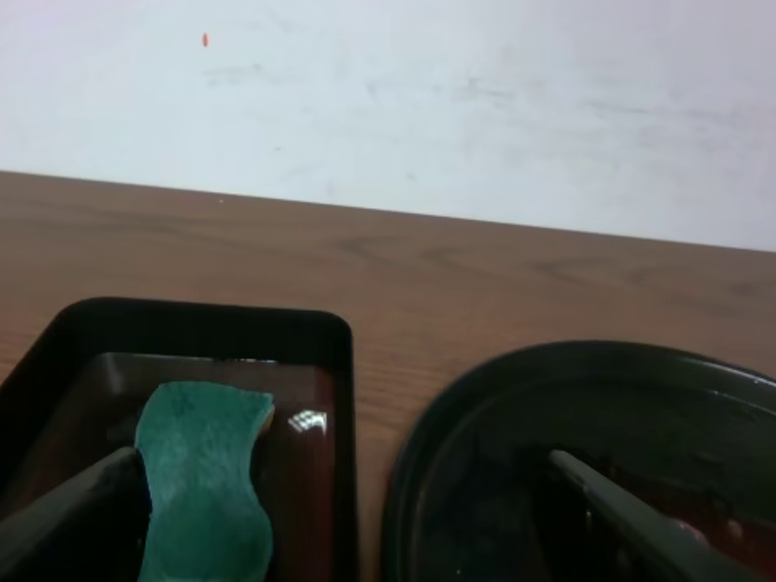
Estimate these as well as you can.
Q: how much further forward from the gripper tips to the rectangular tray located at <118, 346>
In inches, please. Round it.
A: About 9 inches.
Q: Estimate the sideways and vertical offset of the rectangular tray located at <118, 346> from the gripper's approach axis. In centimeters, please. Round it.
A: It's 15 centimeters left and 12 centimeters down.
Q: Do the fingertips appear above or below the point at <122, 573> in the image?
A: In the image, the fingertips are above the point at <122, 573>.
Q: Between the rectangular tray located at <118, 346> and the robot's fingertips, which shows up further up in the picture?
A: In the picture, the rectangular tray located at <118, 346> appears further up.
